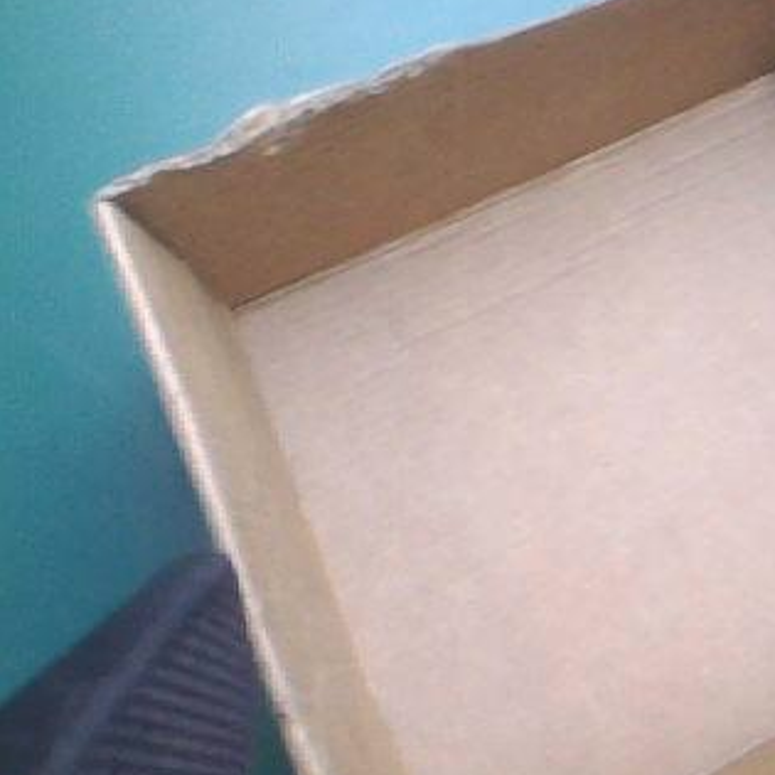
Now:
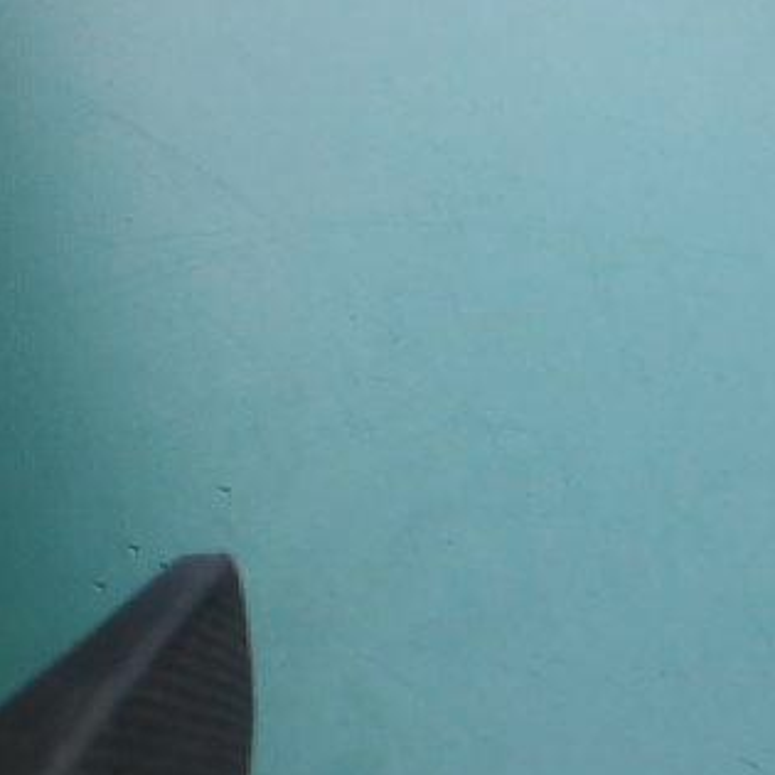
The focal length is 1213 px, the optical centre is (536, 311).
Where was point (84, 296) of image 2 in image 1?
hidden
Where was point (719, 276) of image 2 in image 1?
out of view
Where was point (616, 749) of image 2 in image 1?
out of view
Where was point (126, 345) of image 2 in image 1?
out of view
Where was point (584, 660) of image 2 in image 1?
out of view
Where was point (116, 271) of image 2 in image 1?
hidden
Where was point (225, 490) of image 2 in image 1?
out of view
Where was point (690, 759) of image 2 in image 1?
out of view
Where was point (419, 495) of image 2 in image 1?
out of view
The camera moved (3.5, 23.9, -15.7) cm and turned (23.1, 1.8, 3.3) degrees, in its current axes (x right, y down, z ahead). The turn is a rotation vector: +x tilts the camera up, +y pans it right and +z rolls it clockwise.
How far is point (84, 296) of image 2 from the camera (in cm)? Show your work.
Match in image 1: hidden, so can't triangulate
Depth ≈ 39.8 cm
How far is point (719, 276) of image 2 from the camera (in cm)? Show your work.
Match in image 1: out of view, so can't triangulate
Depth ≈ 42.7 cm
